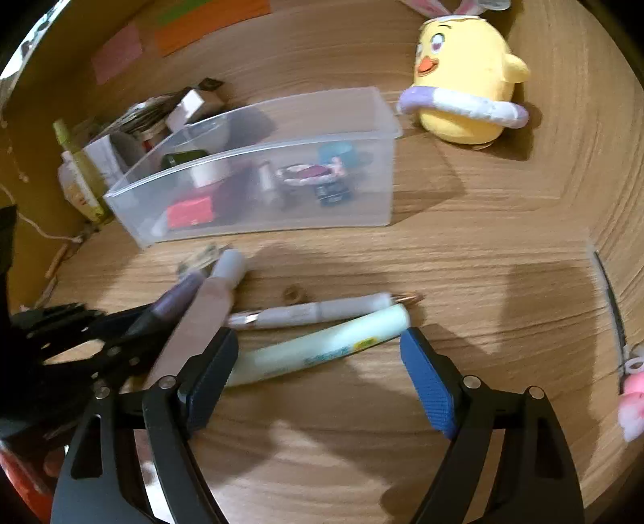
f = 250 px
pixel (127, 140) distance from viewpoint	25.0cm
closest between pixel (505, 140) and pixel (484, 177)	pixel (484, 177)
straight-line distance pixel (505, 140) to pixel (415, 270)	29.6cm
lens-to-pixel (246, 408) distance	11.1cm
camera depth of pixel (216, 127)	26.4cm
pixel (392, 304) / pixel (246, 408) distance	9.5cm
